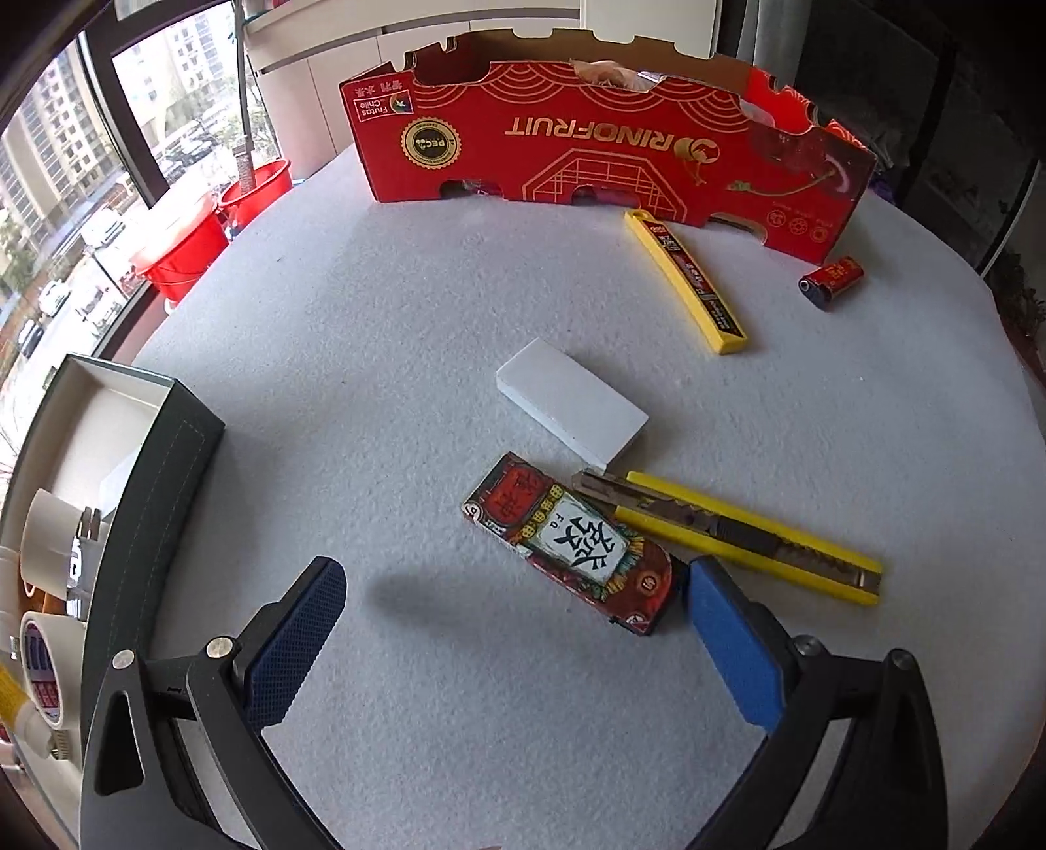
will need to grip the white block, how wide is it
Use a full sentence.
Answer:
In reality, the white block is 25 millimeters wide.
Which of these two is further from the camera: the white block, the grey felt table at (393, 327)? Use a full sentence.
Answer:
Comparing the grey felt table and the white block, the more distant object is the grey felt table.
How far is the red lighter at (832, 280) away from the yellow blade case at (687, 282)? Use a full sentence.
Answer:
The direct distance between the red lighter and the yellow blade case works out to 103 millimeters.
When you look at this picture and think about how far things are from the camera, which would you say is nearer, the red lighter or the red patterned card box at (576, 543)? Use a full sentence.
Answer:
Of the red lighter and the red patterned card box at (576, 543), nearest the camera position is the red patterned card box.
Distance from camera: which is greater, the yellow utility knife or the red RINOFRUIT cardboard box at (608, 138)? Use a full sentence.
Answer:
Between the yellow utility knife and the red RINOFRUIT cardboard box at (608, 138), the greater distance from the camera belongs to the red RINOFRUIT cardboard box.
